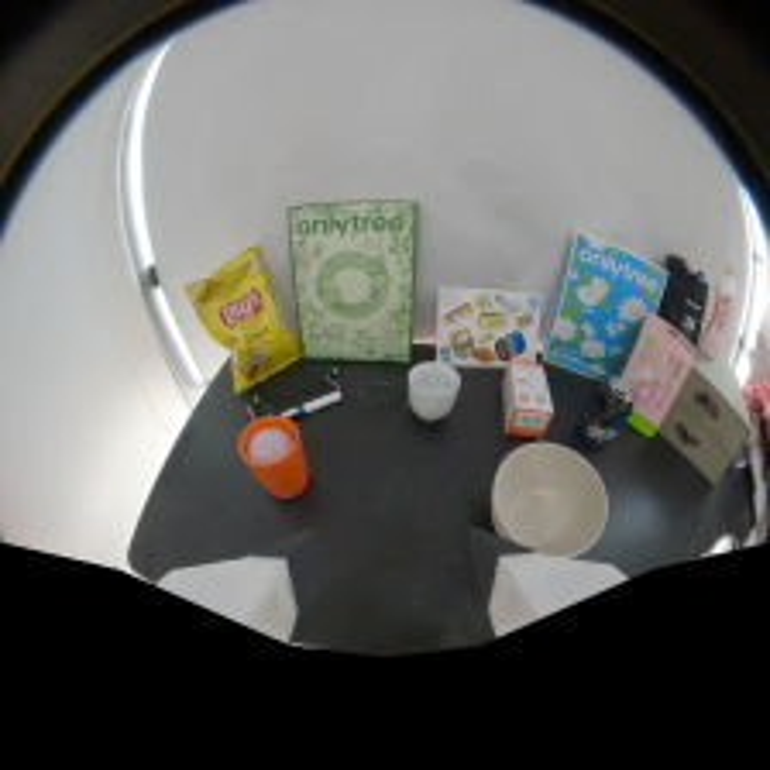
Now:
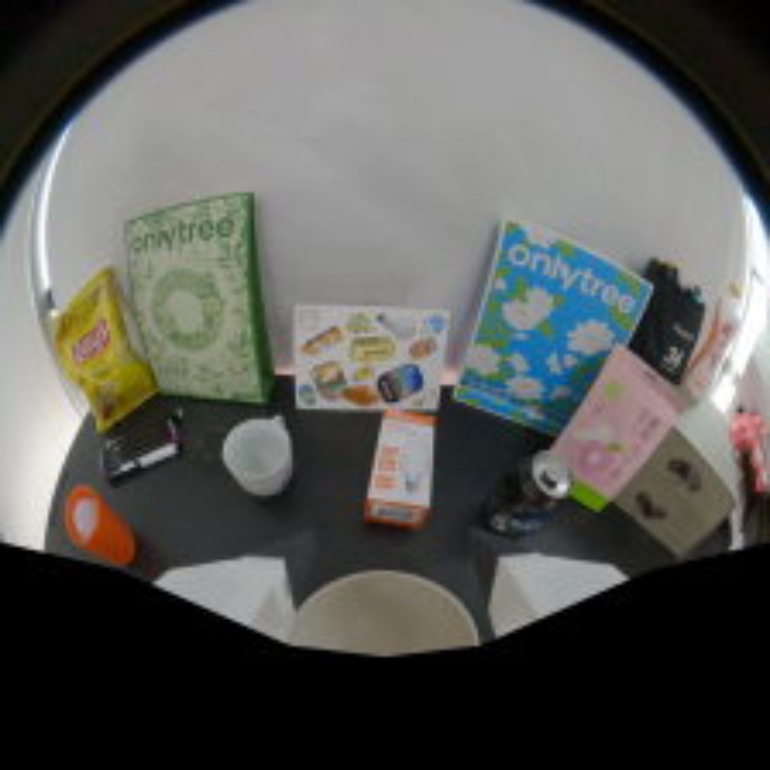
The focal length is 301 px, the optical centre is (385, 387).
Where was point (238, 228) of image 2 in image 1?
[407, 226]
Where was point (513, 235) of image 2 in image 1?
[581, 242]
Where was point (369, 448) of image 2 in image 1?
[495, 390]
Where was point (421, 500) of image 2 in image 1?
[548, 408]
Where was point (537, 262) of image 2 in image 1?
[597, 260]
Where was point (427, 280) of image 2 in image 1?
[528, 272]
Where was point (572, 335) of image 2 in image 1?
[621, 308]
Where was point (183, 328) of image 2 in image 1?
[348, 299]
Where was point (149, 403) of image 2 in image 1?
[292, 367]
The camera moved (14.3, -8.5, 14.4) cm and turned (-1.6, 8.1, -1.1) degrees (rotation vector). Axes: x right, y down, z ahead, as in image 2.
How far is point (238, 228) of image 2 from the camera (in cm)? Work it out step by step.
Match in image 1: (407, 226)
Lens distortion: too large to triangulate
Depth by eye ≈ 26.7 cm
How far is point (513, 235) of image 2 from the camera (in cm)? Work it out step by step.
Match in image 1: (581, 242)
Lens distortion: too large to triangulate
Depth by eye ≈ 28.2 cm
